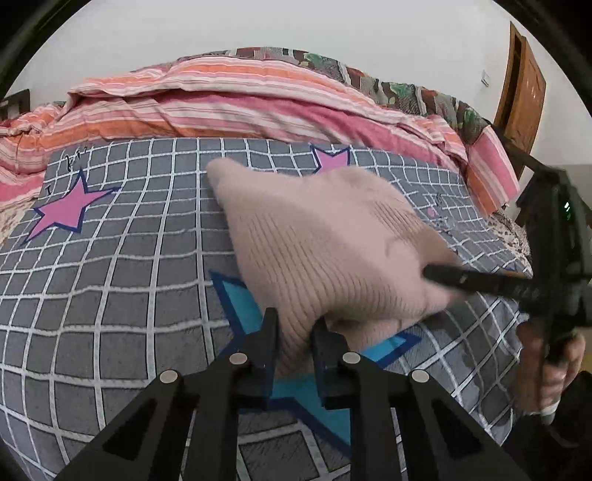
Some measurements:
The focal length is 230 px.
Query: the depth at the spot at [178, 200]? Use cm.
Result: 27 centimetres.
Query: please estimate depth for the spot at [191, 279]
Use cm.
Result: 17 centimetres.
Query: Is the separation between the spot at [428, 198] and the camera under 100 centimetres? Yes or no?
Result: Yes.
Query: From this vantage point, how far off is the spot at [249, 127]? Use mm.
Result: 368 millimetres.
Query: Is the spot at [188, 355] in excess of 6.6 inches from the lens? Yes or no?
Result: No.
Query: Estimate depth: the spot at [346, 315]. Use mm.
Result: 120 millimetres.
